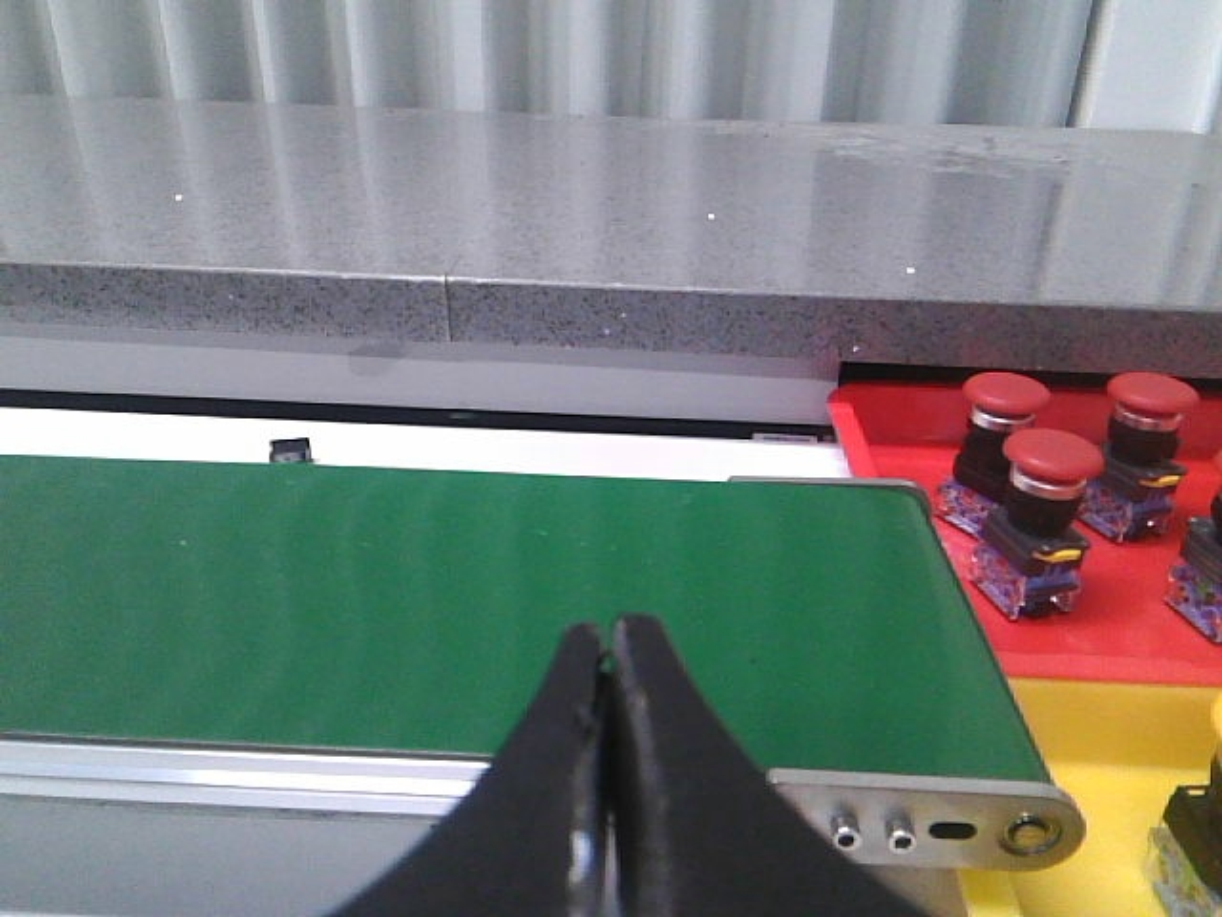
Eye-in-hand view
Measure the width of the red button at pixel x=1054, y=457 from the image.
3.6 centimetres.

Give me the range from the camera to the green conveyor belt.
30.6 centimetres.

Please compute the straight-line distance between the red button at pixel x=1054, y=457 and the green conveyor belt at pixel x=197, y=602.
32.4 centimetres.

